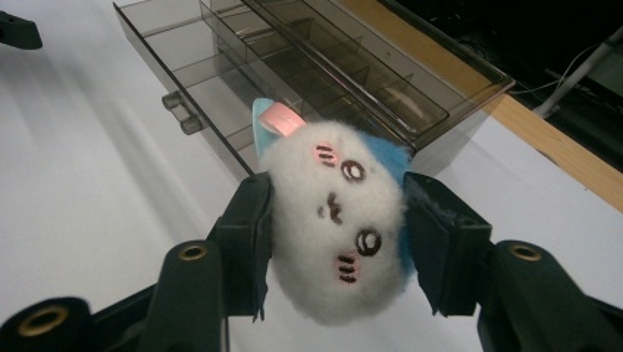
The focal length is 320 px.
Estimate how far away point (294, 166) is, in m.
0.087
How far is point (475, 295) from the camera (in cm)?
7.3
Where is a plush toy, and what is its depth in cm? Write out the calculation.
Pixel: (343, 264)
Edges: (328, 122), (354, 318)
Apparent span = sqrt((354 - 328)**2 + (318 - 122)**2) = 198 px
Physical span ~ 5.6 cm
Distance = focal length * physical span / apparent span = 320 * 5.6 / 198 = 9.1 cm
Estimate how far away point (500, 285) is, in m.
0.062
